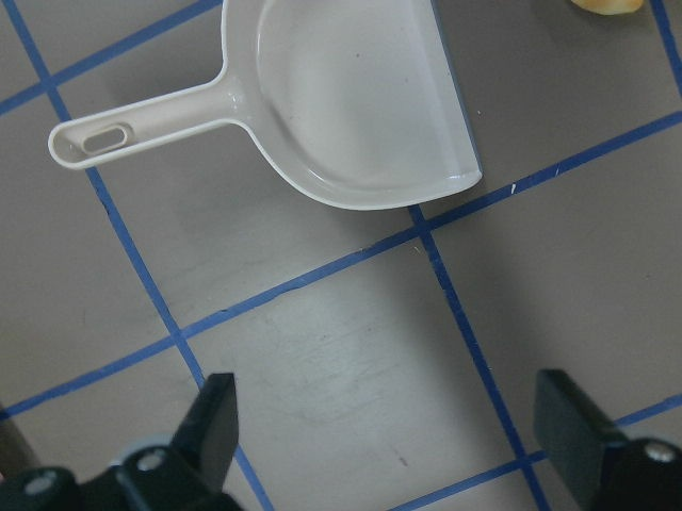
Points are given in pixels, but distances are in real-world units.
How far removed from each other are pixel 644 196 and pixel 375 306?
24.3 centimetres

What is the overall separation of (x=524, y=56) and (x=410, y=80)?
9.4cm

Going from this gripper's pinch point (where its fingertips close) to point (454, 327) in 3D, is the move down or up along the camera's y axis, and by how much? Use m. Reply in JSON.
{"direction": "down", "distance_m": 0.025}

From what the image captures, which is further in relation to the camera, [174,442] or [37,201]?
[37,201]

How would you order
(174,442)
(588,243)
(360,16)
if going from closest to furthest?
(174,442)
(360,16)
(588,243)

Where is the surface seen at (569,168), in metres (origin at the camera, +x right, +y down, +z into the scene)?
(0.183, -0.072, 0.414)

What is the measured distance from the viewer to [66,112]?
1.361ft

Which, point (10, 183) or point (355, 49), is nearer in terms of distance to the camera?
point (355, 49)

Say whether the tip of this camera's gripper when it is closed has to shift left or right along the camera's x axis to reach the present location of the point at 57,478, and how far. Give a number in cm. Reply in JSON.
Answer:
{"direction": "left", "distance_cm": 6.5}

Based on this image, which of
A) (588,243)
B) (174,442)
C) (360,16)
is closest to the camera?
(174,442)

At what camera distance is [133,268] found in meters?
0.435

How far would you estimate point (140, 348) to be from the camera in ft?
1.468

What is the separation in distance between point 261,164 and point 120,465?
34.6cm

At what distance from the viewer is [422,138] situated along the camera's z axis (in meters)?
0.409

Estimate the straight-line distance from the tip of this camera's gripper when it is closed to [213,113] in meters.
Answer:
0.265

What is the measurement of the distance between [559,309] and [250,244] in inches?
10.78

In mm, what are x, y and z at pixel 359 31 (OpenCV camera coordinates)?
(8, -178, 396)

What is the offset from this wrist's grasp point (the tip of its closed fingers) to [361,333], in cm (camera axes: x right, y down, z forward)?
(-0.1, 3.1, 28.2)

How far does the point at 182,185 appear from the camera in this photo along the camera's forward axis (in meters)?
0.423

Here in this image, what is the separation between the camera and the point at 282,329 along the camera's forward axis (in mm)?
441

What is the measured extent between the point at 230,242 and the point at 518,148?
255 millimetres

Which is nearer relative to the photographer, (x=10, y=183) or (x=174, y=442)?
(x=174, y=442)

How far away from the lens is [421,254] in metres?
0.428

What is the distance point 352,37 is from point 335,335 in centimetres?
25.0

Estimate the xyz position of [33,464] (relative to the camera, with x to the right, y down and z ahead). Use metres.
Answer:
(-0.300, 0.199, 0.470)

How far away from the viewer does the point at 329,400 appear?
1.481 feet

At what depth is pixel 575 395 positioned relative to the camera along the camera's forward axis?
121 mm
